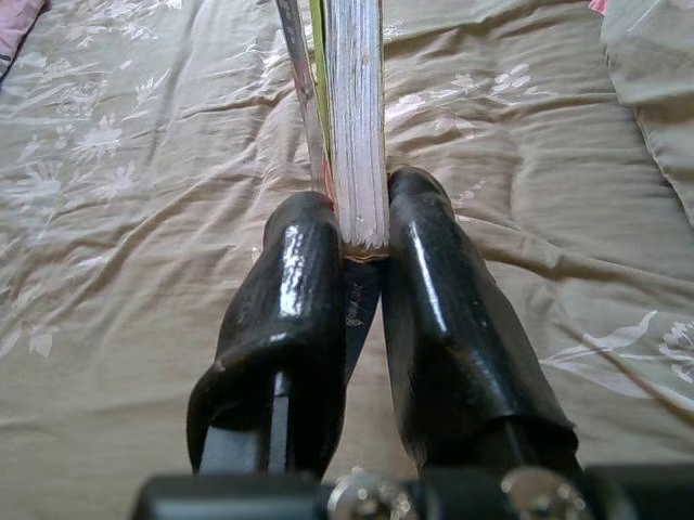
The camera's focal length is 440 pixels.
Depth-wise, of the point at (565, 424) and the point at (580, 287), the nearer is the point at (565, 424).
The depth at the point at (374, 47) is 7.9 cm.
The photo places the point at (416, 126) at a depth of 48.2 cm.
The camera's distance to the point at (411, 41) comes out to 55.7 cm.
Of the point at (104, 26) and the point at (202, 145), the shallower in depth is the point at (202, 145).
